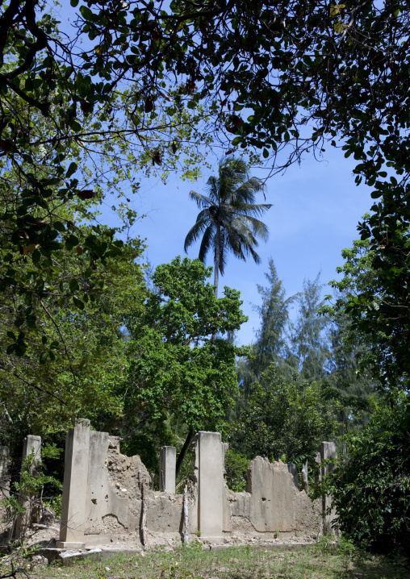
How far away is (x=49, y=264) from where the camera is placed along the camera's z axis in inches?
159

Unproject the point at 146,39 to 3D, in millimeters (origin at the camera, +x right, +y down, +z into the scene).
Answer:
(-492, -2109, 4355)

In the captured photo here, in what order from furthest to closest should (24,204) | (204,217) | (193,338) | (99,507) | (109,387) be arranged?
(204,217) > (193,338) > (109,387) > (99,507) > (24,204)

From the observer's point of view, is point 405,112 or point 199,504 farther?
point 199,504

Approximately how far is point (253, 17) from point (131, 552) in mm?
9040

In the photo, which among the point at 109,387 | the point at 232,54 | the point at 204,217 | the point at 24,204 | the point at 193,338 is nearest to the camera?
the point at 24,204

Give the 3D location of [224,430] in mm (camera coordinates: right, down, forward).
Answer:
(716, 5102, 18750)

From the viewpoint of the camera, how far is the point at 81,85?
4125mm

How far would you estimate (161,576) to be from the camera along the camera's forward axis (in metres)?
7.38

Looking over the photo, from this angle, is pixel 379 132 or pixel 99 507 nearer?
pixel 379 132

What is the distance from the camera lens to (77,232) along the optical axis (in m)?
5.11

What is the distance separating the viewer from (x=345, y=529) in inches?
425

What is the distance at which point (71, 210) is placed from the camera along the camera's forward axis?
10523 mm

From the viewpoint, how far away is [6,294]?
314 inches

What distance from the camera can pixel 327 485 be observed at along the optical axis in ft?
36.9

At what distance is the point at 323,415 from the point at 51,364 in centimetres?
1595

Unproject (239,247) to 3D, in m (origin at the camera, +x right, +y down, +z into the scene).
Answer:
(1.79, -2.16, 26.94)

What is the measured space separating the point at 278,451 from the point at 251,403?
7.45ft

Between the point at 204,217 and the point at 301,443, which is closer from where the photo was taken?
the point at 301,443

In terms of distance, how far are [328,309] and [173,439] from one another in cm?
828

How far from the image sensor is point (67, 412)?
1010 centimetres

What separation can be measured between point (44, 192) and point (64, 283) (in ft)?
16.6

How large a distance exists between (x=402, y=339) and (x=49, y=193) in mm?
4571
